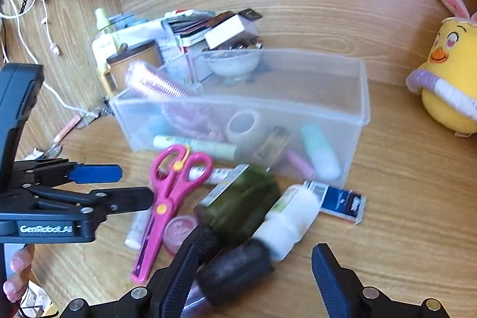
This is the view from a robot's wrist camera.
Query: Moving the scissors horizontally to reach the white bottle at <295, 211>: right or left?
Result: Right
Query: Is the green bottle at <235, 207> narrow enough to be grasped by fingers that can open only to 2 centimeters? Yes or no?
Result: No
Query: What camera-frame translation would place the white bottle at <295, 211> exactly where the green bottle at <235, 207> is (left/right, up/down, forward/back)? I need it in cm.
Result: 3.8 centimeters left, 0.3 centimeters up, 0.5 centimeters back
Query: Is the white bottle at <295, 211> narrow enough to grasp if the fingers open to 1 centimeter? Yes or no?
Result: No
